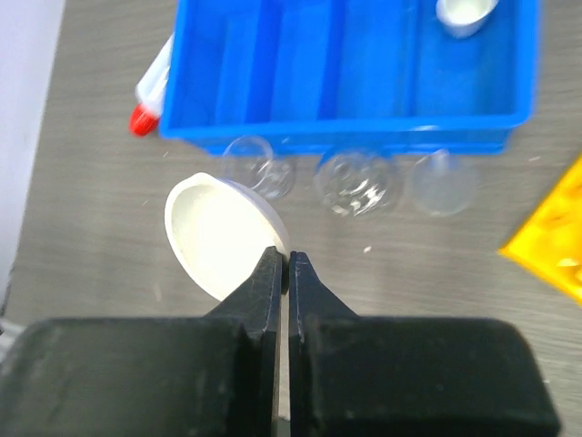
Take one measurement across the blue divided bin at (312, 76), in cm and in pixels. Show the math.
Physical size ≈ 34.2 cm
Opposite edges: (169, 77), (535, 77)
Size in pixels = 535 - 169 = 366 px
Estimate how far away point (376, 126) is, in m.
0.29
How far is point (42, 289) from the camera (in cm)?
55.4
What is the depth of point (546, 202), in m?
0.30
